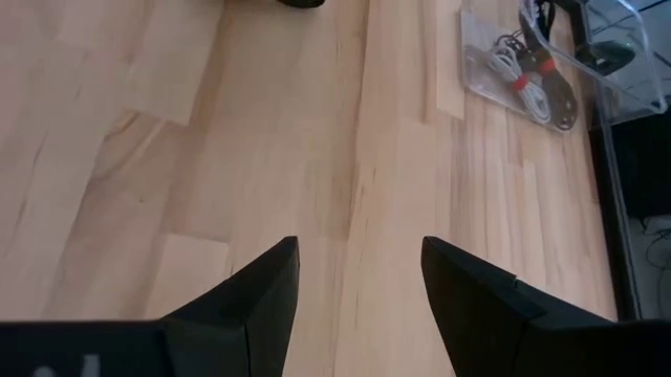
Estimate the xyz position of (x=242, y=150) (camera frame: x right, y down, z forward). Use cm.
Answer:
(-7.0, -3.2, 26.2)

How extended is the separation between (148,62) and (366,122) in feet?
0.611

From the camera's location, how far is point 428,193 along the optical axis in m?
0.335

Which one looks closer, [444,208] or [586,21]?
[444,208]

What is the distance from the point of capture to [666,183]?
1903 mm

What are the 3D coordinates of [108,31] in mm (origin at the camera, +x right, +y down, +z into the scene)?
(-161, -114, 241)

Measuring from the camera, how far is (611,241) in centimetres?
45.0

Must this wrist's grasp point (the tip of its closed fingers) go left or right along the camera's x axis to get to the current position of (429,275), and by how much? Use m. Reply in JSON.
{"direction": "right", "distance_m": 0.018}

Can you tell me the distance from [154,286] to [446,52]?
0.387 meters

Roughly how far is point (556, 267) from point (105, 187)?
455 millimetres

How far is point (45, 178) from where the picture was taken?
20.3cm

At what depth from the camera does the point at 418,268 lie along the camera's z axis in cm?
30.7

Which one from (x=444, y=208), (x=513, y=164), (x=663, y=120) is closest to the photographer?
(x=444, y=208)

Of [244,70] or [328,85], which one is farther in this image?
[328,85]

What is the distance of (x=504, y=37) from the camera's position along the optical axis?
1.530 ft

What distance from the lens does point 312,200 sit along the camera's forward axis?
27.8 cm

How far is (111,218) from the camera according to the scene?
21.3 centimetres

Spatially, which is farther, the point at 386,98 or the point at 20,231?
the point at 386,98

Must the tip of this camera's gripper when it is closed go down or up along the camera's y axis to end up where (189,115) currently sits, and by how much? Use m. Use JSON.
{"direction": "up", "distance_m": 0.075}

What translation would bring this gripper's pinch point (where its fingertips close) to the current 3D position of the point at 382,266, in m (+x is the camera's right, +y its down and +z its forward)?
(0.032, 0.046, 0.181)

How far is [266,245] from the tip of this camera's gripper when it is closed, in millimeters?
156

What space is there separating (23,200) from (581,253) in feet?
1.796

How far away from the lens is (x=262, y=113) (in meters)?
0.277

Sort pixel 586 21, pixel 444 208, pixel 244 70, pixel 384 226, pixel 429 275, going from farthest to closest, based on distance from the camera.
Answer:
pixel 586 21, pixel 444 208, pixel 384 226, pixel 244 70, pixel 429 275

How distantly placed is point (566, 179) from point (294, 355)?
0.421 m

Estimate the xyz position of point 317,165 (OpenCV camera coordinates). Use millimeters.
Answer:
(-13, -22, 287)

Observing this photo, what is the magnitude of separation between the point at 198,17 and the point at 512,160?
0.368m
